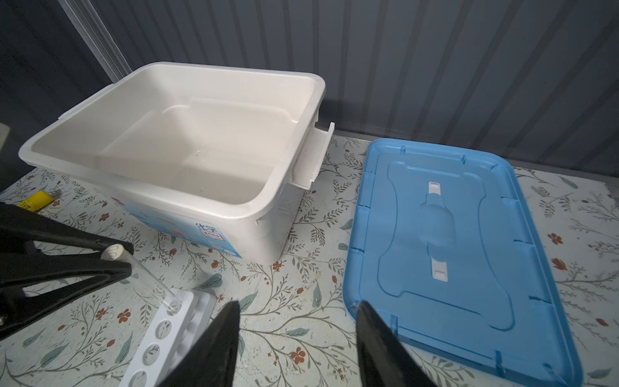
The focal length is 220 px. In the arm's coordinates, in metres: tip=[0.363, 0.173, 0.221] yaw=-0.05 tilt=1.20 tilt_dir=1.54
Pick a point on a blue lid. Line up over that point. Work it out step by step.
Blue lid: at (448, 266)
Going straight down, the gripper lands at: (308, 364)
Gap right in the picture ≈ 0.197 m
Gap up in the picture ≈ 0.095 m
Picture right, in the arm's axes = (cos(yaw), sin(yaw)) = (cos(-0.05), sin(-0.05)) = (0.999, -0.050)
Picture up, in the arm's axes = (-sin(yaw), cos(yaw)) = (0.050, 0.999)
Move = gap right × picture right + gap up × picture up = 0.197 × (0.999, -0.050) + 0.095 × (0.050, 0.999) = (0.202, 0.085) m
Target = tip + move = (0.363, 0.173) + (0.202, 0.085) = (0.565, 0.258) m
Length of the move = √(0.202² + 0.085²) = 0.219 m
Lined up already (within 0.02 m)? 0.219 ≥ 0.02, so no
